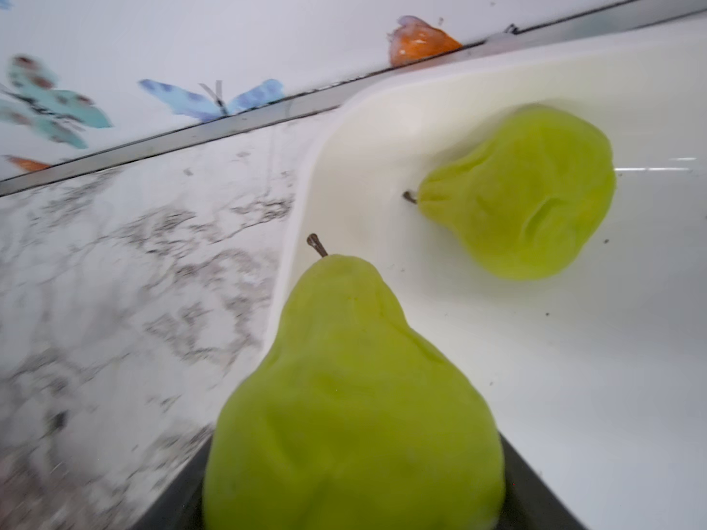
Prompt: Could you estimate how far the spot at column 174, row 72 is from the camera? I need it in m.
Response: 0.28 m

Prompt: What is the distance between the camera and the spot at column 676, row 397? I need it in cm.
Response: 15 cm

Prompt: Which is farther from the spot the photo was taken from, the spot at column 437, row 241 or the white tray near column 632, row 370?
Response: the spot at column 437, row 241

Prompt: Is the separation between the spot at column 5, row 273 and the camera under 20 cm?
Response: nope

